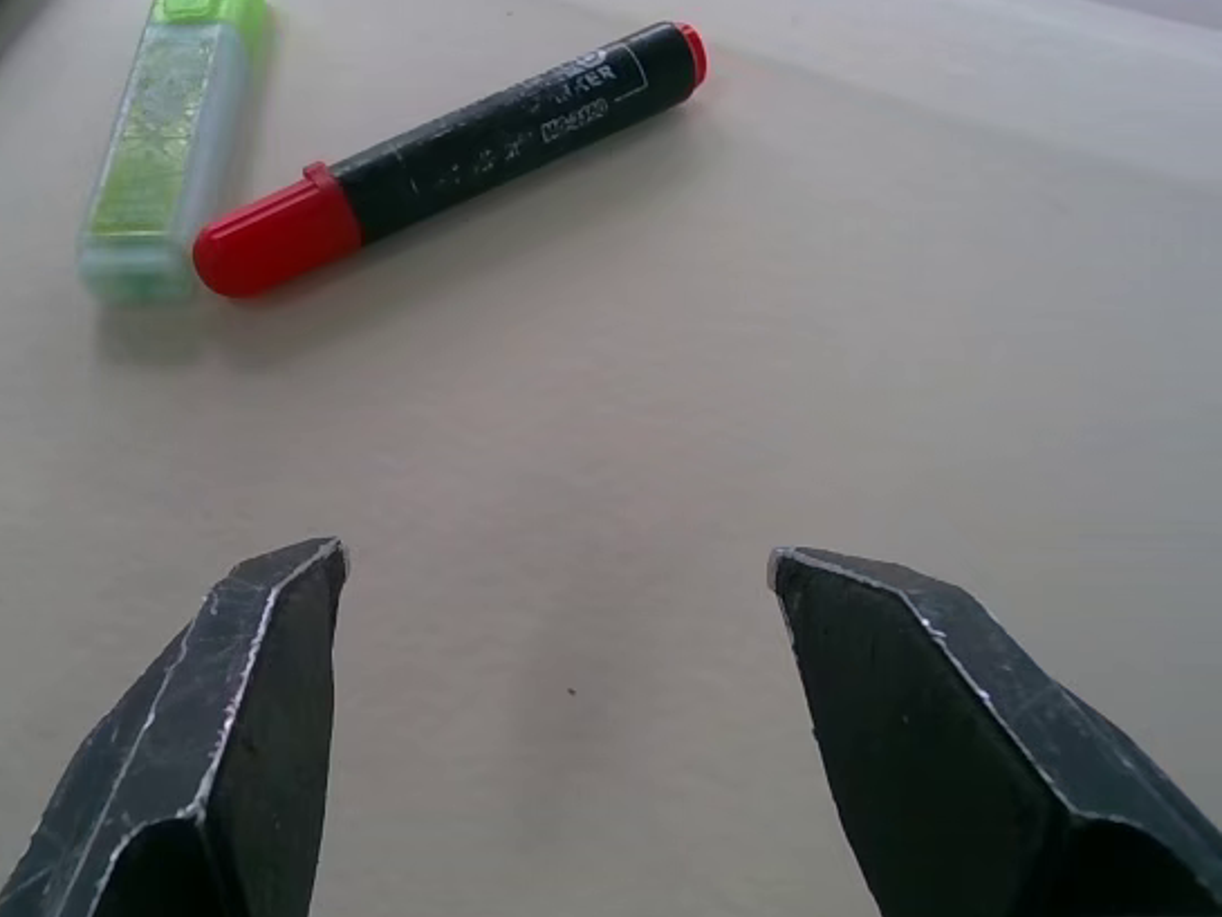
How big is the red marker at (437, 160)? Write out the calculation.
Real size ≈ 13.2 cm
Edges: (197, 270), (701, 40)
Size in the image = √((701 - 197)² + (270 - 40)²) = 554 px
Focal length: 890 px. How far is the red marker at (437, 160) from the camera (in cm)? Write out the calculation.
Distance from the camera = focal length × real size / size in the image = 890 × 13.2 / 554 = 21.2 cm
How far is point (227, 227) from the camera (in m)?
0.187
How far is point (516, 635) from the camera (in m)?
0.153
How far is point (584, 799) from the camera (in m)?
0.138
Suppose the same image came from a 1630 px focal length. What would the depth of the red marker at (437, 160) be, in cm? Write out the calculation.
Distance from the camera = focal length × real size / size in the image = 1630 × 13.2 / 554 = 38.8 cm
